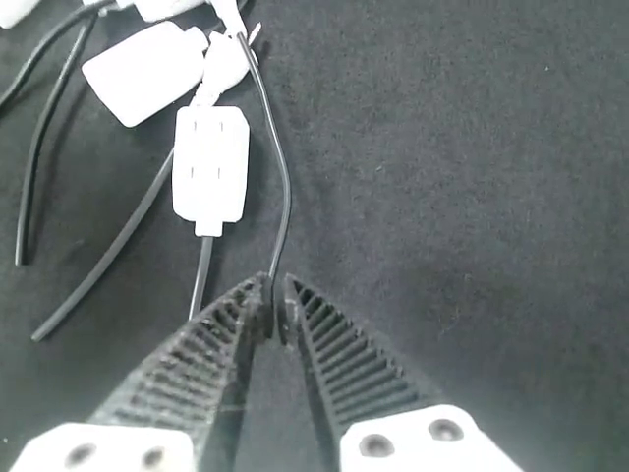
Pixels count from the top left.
Input: distance from camera to pixel 44,403 (inches)?
Output: 7.6 inches
Input: When you look at this photo, can you tell me which of the two, pixel 577,16 or pixel 544,378, is positioned farther away from the camera that took it?
Output: pixel 577,16
Input: which of pixel 142,280 and pixel 135,454 does the camera see from farther away
Output: pixel 142,280
